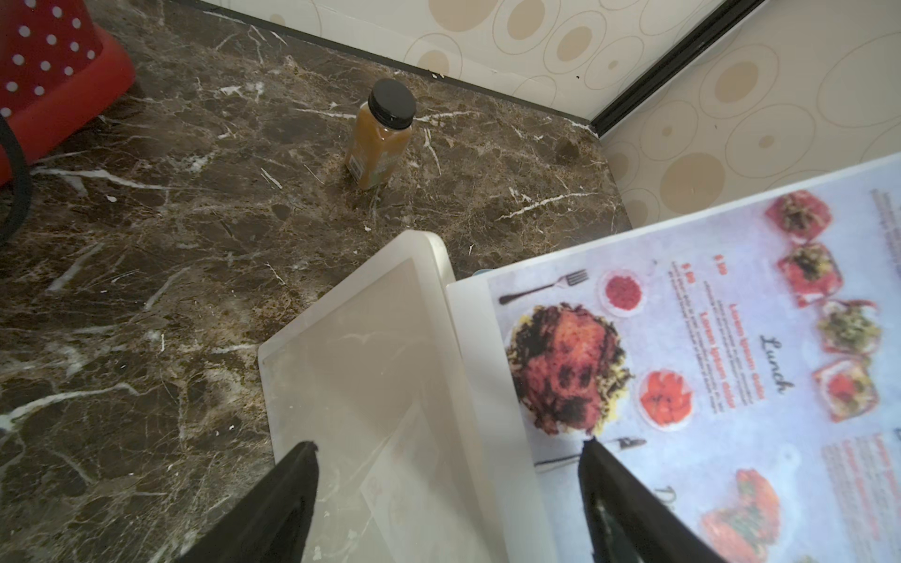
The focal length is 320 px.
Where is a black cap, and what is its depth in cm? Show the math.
Location: (392, 102)
Edges: (369, 96), (415, 112)
Apparent span = sqrt((415 - 369)^2 + (112 - 96)^2) = 49 px
Physical span ≈ 4.2 cm
Depth = focal length * physical span / apparent span = 320 * 4.2 / 49 = 27.4 cm
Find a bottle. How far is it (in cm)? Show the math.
Location: (383, 130)
Edges: (356, 181), (404, 85)
Apparent span = sqrt((404 - 356)^2 + (181 - 85)^2) = 107 px
Physical span ≈ 10.7 cm
Depth = focal length * physical span / apparent span = 320 * 10.7 / 107 = 32.0 cm
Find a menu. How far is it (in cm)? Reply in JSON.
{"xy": [702, 341], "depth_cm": 10.3}
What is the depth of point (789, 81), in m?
0.483
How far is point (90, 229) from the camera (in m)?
0.241
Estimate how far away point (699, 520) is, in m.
0.099
